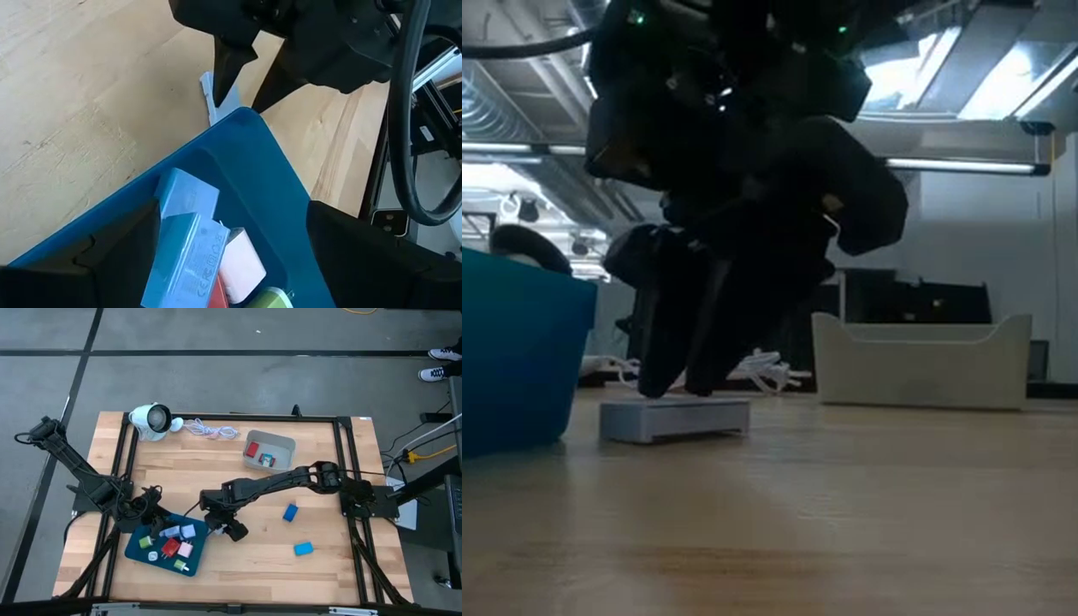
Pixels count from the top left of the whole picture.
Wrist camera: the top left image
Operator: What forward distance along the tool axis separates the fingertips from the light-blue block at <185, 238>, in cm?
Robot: Something like 3.5 cm.
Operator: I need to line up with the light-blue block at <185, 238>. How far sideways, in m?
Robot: Around 0.021 m to the left.
